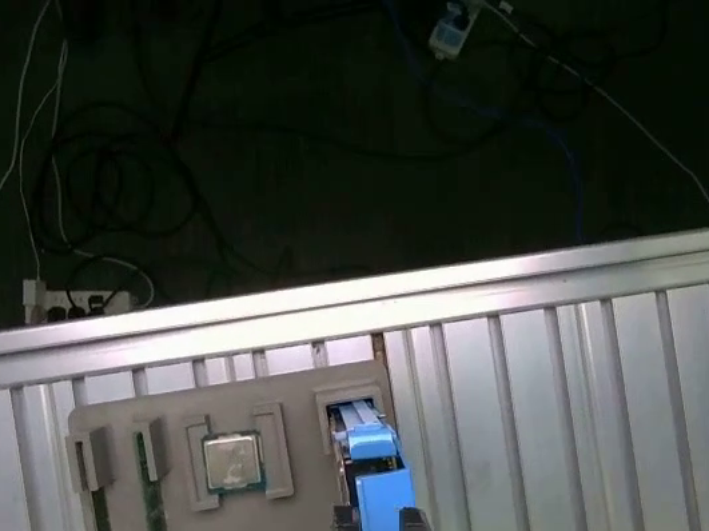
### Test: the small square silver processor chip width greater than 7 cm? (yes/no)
No

